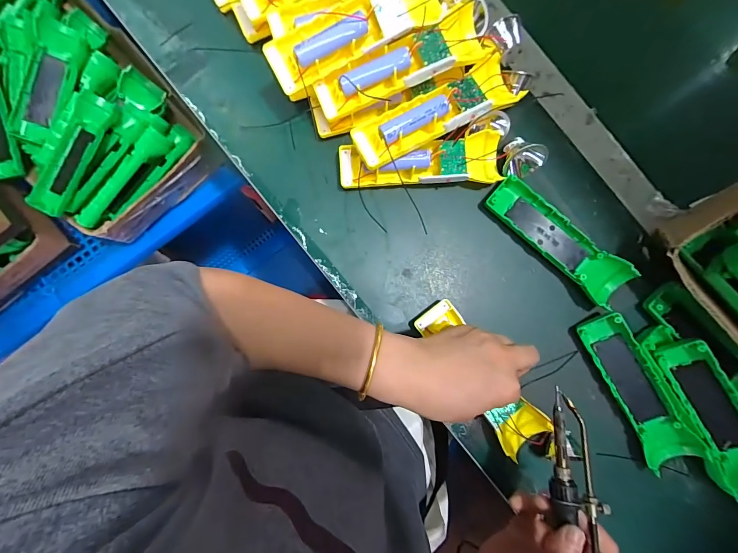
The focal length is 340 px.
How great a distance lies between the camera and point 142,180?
0.483 meters

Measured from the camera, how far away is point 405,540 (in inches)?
10.29

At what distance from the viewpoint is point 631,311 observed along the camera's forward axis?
372 millimetres

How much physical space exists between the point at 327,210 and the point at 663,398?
15.17 inches

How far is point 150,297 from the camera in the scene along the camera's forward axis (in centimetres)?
22.1

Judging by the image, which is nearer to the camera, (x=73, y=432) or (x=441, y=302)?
(x=73, y=432)

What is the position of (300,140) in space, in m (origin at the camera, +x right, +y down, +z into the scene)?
(-0.071, -0.142, 0.361)

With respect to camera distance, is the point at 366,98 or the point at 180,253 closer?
the point at 366,98

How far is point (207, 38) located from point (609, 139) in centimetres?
44.5

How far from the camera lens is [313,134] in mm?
361

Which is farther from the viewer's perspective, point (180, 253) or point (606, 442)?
point (180, 253)

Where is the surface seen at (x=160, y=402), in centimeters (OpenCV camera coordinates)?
(-9.9, 6.0, 16.3)

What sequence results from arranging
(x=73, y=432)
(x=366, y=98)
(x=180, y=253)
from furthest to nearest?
(x=180, y=253), (x=366, y=98), (x=73, y=432)

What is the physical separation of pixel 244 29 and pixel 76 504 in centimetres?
41.0

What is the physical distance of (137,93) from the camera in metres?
0.482

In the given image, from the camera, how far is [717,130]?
45.3cm

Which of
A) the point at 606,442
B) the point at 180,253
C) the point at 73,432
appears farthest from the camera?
the point at 180,253

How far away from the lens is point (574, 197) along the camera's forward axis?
0.378m

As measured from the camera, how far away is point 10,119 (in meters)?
0.442

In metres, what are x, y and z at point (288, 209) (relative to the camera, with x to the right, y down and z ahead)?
(-0.084, -0.070, 0.360)

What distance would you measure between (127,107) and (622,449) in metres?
0.721

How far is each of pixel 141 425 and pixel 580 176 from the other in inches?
17.11

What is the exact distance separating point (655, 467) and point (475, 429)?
0.179 m
